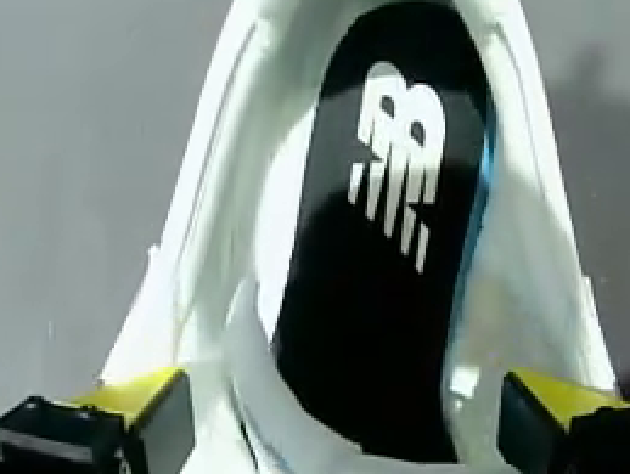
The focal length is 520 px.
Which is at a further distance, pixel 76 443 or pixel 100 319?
pixel 100 319

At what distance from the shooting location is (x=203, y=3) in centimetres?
19.6

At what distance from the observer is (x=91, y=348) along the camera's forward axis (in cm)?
21.8

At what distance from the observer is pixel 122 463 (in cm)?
7.2

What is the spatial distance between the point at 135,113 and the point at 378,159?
11.3cm

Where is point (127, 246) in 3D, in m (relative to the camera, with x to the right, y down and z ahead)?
(-0.080, 0.005, 0.211)

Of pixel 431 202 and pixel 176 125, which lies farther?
pixel 176 125

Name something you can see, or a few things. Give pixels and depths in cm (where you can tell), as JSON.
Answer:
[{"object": "shoe", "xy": [212, 246]}, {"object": "insole", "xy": [380, 181], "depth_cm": 15.1}]

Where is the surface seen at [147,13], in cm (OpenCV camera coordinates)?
(-7.5, -9.4, 20.0)

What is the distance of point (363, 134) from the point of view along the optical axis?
0.495 ft

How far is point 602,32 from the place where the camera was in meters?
0.177

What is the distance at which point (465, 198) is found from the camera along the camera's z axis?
0.141 metres

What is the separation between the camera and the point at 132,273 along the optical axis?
8.34 inches

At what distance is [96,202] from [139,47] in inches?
2.73

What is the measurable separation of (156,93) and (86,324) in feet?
0.353

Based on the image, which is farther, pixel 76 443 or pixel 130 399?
pixel 130 399

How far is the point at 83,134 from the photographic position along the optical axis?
20.9cm

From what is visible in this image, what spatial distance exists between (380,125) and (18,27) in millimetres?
190
